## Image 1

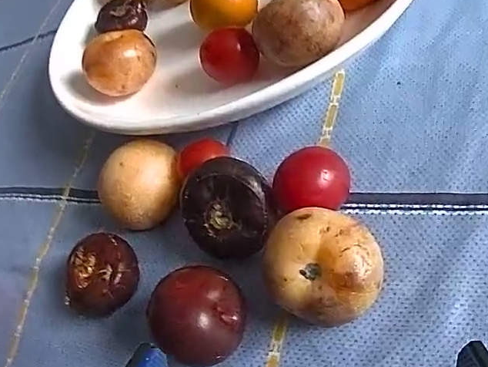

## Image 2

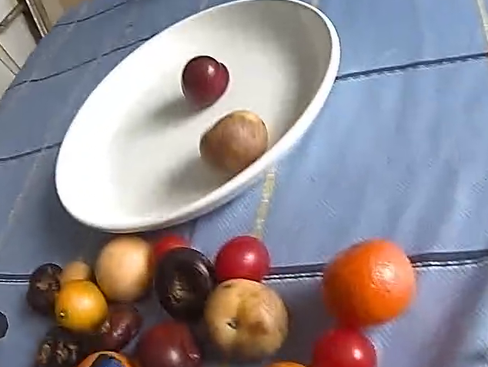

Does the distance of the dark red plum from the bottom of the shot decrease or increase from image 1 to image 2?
increase
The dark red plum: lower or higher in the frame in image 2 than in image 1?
higher
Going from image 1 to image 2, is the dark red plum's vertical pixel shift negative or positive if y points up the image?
positive
